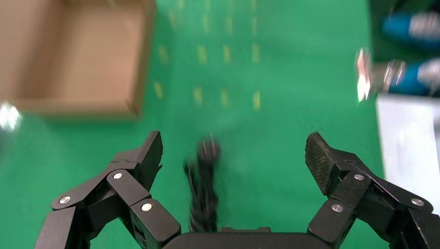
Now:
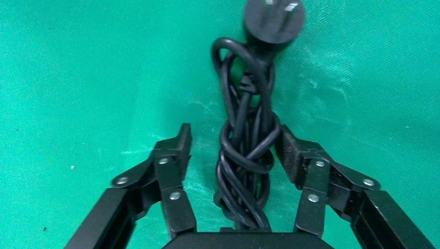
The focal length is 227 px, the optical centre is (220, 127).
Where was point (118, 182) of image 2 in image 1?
on the gripper
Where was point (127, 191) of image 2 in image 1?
on the gripper
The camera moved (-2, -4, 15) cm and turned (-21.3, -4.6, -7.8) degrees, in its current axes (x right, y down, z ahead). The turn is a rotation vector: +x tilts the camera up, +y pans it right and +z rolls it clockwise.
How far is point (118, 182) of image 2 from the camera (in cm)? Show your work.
In image 1: it moves with the camera, so can't triangulate
Estimated depth ≈ 10.4 cm
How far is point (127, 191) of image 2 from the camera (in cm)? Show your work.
In image 1: it moves with the camera, so can't triangulate
Estimated depth ≈ 9.8 cm
